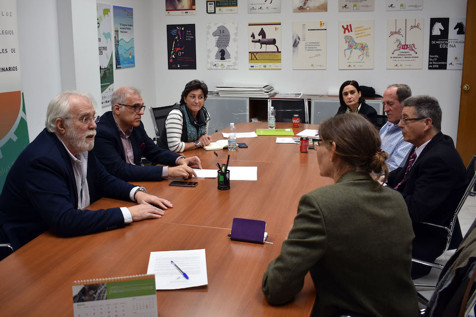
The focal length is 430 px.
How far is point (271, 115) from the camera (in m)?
4.785
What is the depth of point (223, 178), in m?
2.613
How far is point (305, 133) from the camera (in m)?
4.414
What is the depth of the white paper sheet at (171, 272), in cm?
163.6
